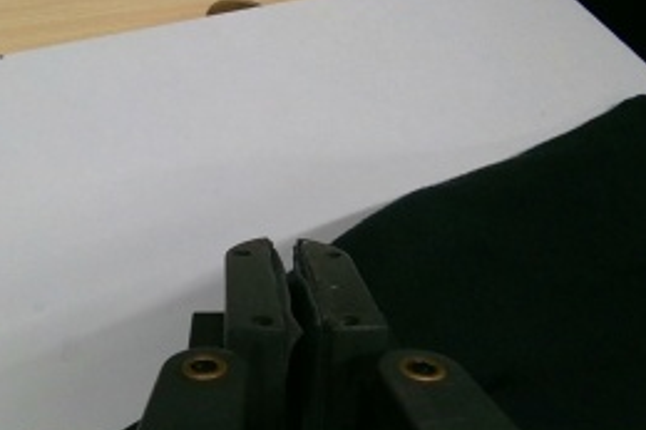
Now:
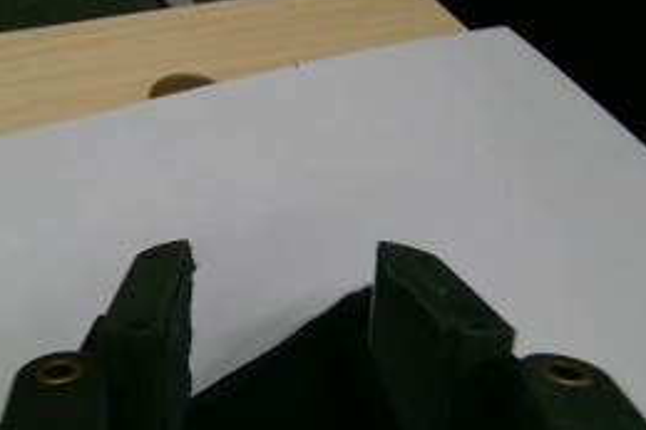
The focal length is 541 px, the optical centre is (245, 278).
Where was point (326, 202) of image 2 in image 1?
[380, 115]
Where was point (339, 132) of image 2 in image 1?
[387, 55]
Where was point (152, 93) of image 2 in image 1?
[210, 12]
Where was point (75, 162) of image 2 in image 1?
[150, 68]
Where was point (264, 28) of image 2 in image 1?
out of view
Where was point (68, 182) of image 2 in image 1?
[146, 85]
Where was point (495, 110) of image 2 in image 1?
[529, 43]
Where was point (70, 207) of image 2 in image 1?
[150, 107]
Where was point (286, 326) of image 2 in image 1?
[351, 218]
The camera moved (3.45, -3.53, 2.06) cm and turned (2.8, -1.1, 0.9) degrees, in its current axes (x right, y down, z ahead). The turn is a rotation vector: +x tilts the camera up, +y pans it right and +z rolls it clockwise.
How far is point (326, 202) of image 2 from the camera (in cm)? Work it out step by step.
Same point in image 1: (380, 115)
Lens distortion: small
Corrected for the turn = (380, 115) rotated by (-2.8, 1.1, -0.9) degrees = (387, 141)
Disparity in x = 387 - 326 = 61 px
Pixels from centre = 387 - 245 = 142 px
Depth = (focal length * move right - pixels from centre * move ahead) / disparity = (541 * 3.45 - 142 * 2.06) / 61 = (1866.45 - 292.52) / 61 = 1573.93 / 61 = 25.8 cm
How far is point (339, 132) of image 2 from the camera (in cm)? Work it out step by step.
Same point in image 1: (387, 55)
Lens distortion: small
Corrected for the turn = (387, 55) rotated by (-2.8, 1.1, -0.9) degrees = (392, 82)
Disparity in x = 392 - 339 = 53 px
Pixels from centre = 392 - 245 = 147 px
Depth = (focal length * move right - pixels from centre * move ahead) / disparity = (541 * 3.45 - 147 * 2.06) / 53 = (1866.45 - 302.82) / 53 = 1563.63 / 53 = 29.5 cm
